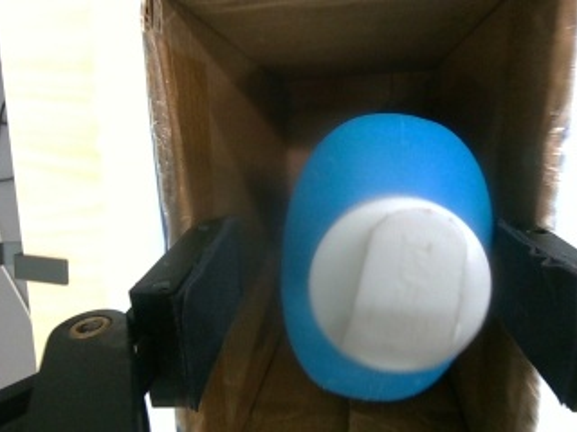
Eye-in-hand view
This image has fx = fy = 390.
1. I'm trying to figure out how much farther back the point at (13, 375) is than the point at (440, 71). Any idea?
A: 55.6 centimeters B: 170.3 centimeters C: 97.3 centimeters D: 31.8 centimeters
C: 97.3 centimeters
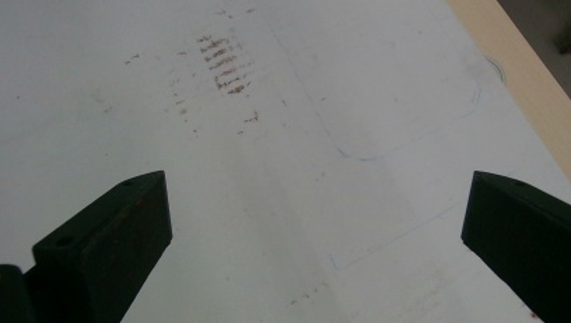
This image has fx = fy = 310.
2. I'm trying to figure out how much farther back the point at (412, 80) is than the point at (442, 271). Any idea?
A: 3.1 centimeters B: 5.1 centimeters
B: 5.1 centimeters
